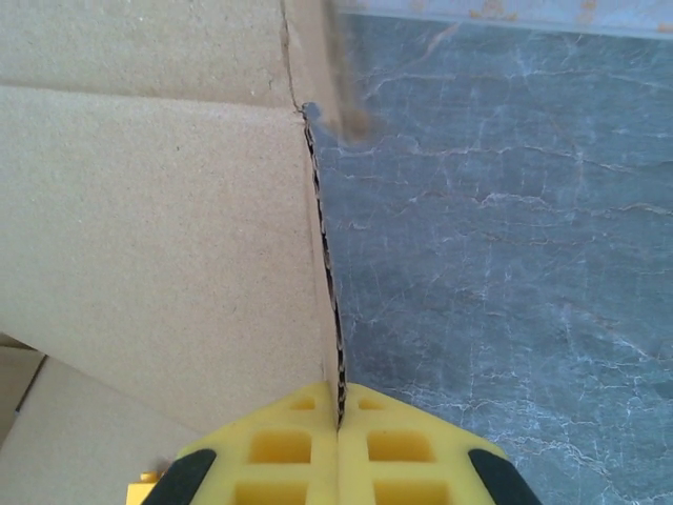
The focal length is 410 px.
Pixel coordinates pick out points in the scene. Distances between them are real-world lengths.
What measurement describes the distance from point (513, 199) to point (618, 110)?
9.5 centimetres

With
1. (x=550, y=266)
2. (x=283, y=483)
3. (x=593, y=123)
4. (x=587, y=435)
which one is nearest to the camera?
(x=283, y=483)

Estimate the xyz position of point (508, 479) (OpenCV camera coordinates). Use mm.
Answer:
(23, 32, 57)

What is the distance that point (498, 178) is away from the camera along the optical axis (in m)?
0.280

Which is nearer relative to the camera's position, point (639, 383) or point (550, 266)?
point (639, 383)

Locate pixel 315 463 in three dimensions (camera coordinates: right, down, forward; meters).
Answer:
(-0.004, 0.032, 0.061)

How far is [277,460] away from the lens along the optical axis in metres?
0.074

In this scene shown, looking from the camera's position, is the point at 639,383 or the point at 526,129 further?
the point at 526,129

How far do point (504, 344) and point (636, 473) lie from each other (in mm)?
84

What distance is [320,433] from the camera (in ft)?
0.228

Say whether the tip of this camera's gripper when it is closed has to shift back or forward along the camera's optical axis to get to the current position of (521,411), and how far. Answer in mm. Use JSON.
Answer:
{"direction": "forward", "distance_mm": 132}

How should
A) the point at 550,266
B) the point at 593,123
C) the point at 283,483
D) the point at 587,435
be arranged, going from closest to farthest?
the point at 283,483 < the point at 587,435 < the point at 550,266 < the point at 593,123

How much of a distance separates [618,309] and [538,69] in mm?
185

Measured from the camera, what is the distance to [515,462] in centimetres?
21.7

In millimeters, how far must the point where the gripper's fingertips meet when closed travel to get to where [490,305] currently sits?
182

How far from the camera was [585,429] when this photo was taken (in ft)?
0.702

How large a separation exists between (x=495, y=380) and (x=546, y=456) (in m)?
0.044

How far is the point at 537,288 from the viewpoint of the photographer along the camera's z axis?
24.7 centimetres

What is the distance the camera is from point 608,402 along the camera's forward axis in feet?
0.707

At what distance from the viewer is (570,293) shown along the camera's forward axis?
24.1 centimetres

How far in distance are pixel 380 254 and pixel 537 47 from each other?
20.3cm

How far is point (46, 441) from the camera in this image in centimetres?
29.6

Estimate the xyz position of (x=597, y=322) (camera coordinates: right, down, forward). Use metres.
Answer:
(0.146, 0.042, 0.231)

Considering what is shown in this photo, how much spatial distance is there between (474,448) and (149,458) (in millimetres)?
275

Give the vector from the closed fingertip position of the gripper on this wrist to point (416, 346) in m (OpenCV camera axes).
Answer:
(0.047, 0.025, 0.160)

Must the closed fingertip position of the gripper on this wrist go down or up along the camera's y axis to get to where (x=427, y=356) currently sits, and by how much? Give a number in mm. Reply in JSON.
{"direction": "down", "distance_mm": 30}
